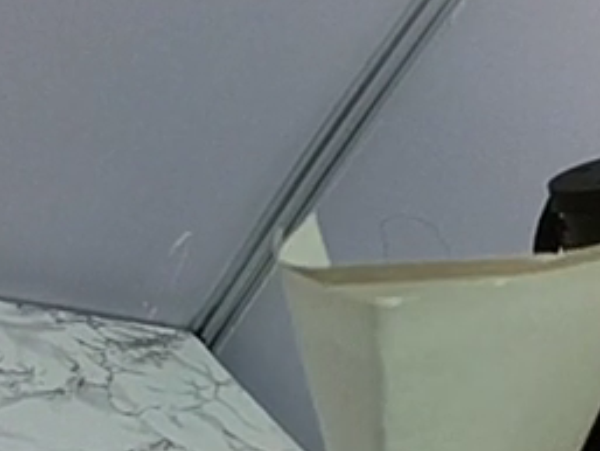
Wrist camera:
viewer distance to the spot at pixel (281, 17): 73.4 centimetres
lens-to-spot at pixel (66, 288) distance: 73.8 centimetres
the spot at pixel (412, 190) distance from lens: 82.4 centimetres
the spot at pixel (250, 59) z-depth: 74.1 centimetres
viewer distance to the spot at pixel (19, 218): 65.8 centimetres
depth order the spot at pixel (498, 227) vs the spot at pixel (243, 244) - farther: the spot at pixel (243, 244)
